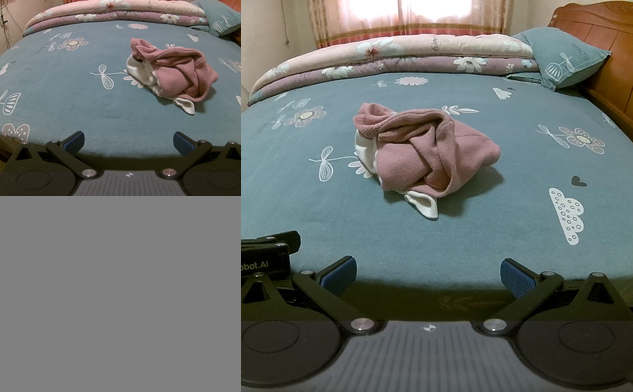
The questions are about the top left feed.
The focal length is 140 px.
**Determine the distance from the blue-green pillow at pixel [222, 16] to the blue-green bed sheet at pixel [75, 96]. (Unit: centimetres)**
It's about 123.9 centimetres.

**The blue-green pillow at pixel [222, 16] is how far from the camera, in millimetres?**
About 750 millimetres.

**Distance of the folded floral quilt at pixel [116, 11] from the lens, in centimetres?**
Its depth is about 98.9 centimetres.

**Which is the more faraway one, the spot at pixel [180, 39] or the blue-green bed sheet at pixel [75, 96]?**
The spot at pixel [180, 39] is deeper.

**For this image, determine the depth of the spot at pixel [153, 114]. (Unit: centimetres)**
I'd estimate 34.4 centimetres.

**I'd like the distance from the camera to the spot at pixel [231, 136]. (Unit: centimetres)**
It's about 27.4 centimetres away.

